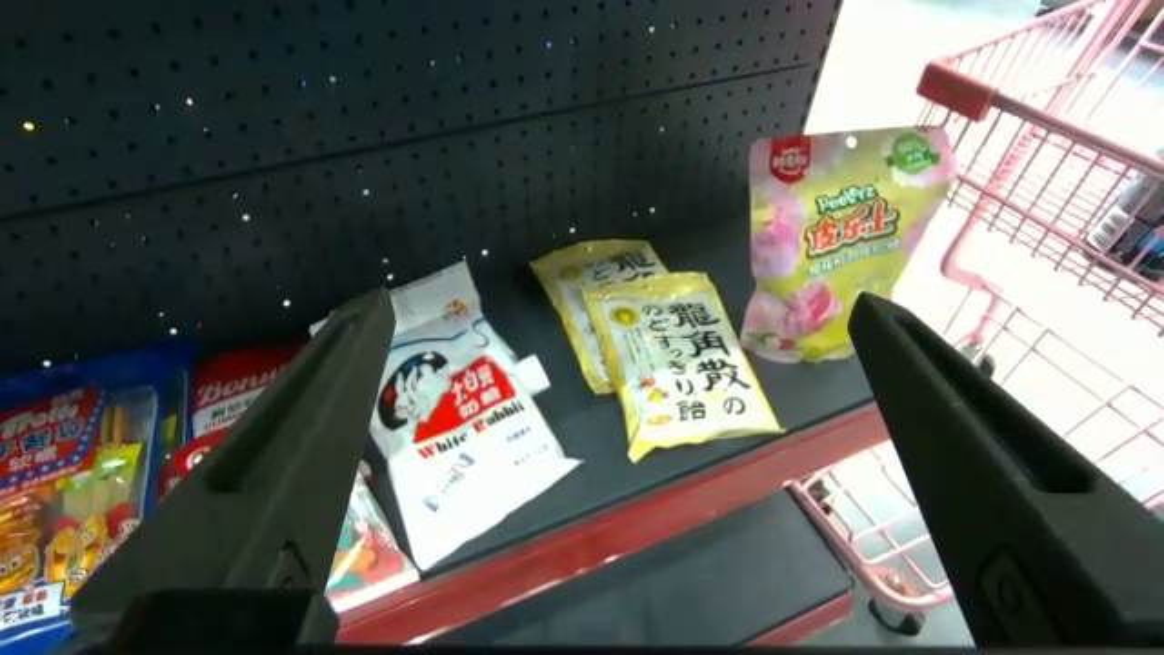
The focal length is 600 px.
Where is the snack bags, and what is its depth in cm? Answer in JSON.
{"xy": [673, 355], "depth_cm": 52.2}
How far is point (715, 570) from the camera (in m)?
0.82
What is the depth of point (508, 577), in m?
0.44
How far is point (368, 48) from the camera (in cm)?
44.7
